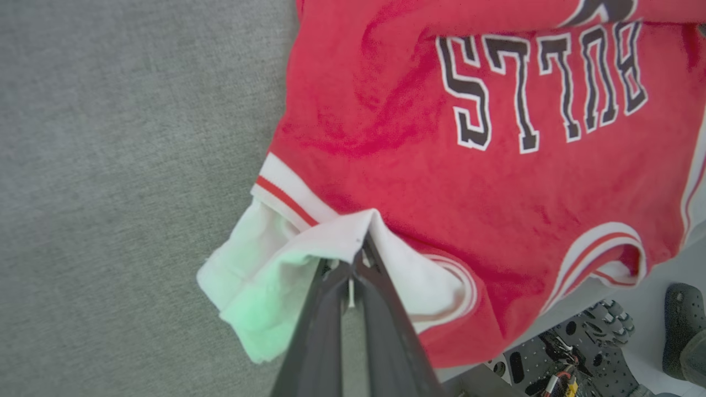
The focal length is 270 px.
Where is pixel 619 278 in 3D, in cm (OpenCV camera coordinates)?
(20.3, 6.6, 19.4)

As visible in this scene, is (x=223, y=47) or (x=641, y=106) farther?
(x=641, y=106)

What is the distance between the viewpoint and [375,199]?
0.443ft

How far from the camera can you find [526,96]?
15.6cm

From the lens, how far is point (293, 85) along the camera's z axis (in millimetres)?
122

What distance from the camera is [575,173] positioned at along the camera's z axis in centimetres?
17.1

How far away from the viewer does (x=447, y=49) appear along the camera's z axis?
0.140m

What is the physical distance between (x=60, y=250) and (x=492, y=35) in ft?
0.796

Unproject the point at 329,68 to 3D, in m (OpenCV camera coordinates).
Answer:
(-0.010, -0.055, 0.122)

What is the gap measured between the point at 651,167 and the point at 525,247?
0.402ft

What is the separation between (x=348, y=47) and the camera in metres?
0.122

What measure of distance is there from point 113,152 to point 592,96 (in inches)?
10.71

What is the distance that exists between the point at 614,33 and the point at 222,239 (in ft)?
0.882

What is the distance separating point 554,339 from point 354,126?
52.1 cm

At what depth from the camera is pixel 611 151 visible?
0.176 m

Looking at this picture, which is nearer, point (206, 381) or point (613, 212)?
point (206, 381)

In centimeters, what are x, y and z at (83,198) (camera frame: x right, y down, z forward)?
(-12.4, 0.3, 12.1)

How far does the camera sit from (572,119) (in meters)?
0.167

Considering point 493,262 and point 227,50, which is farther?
point 493,262

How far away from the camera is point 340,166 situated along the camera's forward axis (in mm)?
131

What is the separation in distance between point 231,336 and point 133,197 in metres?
0.087
